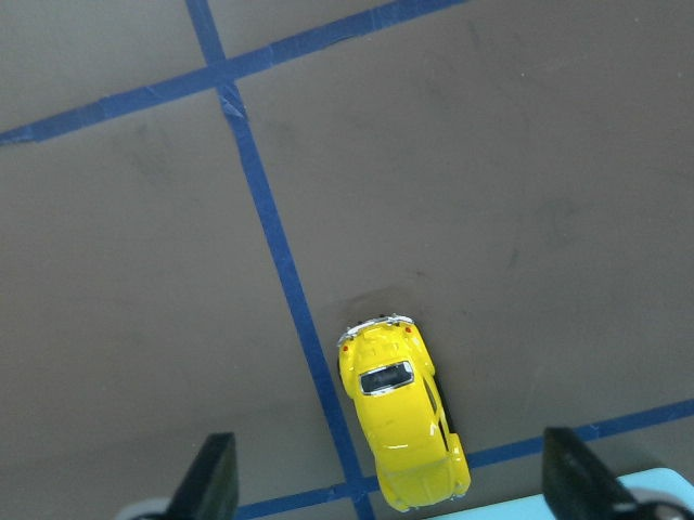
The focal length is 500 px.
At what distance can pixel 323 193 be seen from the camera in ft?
0.830

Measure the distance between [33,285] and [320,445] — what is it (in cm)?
18.1

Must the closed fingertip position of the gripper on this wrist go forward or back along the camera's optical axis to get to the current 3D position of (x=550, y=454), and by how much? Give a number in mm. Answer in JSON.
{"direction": "back", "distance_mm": 19}

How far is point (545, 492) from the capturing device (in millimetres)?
145

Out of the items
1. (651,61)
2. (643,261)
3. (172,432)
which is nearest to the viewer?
(651,61)

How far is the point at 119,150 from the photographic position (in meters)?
0.253

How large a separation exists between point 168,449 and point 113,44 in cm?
22.0

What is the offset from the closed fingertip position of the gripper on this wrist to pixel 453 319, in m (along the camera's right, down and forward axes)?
(0.042, -0.027, 0.105)

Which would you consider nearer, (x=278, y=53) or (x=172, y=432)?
(x=278, y=53)

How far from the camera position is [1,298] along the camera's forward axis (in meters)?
0.274

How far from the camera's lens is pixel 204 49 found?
0.791 feet

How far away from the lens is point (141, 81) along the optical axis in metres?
0.246

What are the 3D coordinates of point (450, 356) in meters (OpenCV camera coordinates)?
(0.052, 0.054, 0.270)

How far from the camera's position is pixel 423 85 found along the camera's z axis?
0.239 m

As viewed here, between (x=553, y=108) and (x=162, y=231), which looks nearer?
(x=553, y=108)

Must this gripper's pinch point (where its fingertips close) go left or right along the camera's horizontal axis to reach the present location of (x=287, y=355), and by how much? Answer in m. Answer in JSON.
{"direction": "left", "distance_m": 0.047}

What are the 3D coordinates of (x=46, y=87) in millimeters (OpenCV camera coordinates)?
(-153, -85, 248)

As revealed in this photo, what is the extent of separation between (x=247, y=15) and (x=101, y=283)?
6.21 inches

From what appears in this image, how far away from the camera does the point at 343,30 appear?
0.236 metres

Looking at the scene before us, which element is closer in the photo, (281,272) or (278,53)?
(278,53)

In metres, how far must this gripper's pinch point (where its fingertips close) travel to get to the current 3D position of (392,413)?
0.082

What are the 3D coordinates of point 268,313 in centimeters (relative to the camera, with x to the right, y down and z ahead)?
(-4.6, 3.1, 26.9)

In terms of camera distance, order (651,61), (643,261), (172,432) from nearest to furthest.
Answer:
(651,61)
(643,261)
(172,432)

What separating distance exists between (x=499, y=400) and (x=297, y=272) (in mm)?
130

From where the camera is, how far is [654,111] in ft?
0.774

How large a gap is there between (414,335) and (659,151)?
0.485 feet

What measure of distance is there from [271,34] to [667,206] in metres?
0.209
